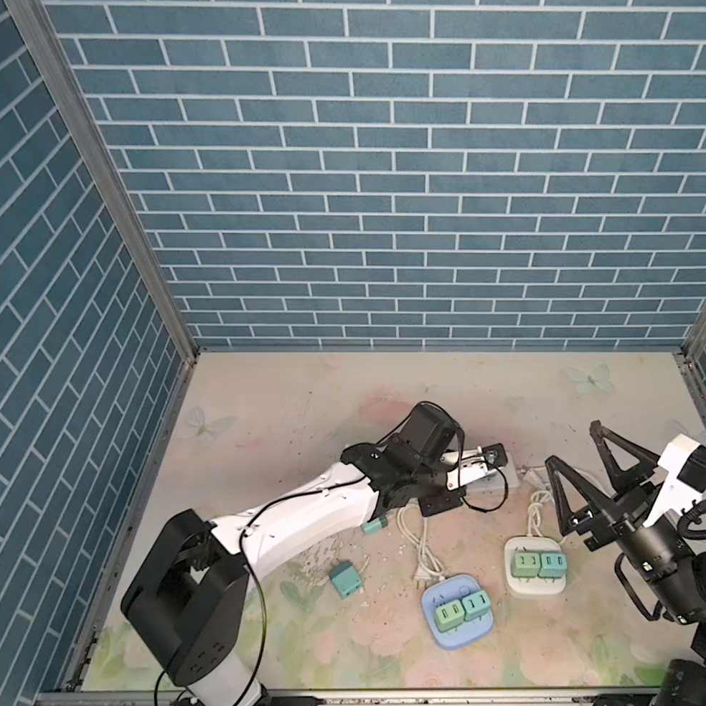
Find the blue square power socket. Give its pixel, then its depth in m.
(476, 631), 0.813 m
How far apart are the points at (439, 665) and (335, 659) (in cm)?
16.0
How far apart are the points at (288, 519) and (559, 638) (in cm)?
54.5
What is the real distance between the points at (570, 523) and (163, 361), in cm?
98.3
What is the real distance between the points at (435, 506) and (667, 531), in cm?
32.8
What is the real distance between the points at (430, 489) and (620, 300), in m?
0.702
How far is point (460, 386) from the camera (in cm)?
117.9
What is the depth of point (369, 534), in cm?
93.8
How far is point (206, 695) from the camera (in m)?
0.555
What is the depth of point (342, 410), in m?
1.113
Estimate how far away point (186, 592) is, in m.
0.480
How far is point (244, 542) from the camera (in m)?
0.472
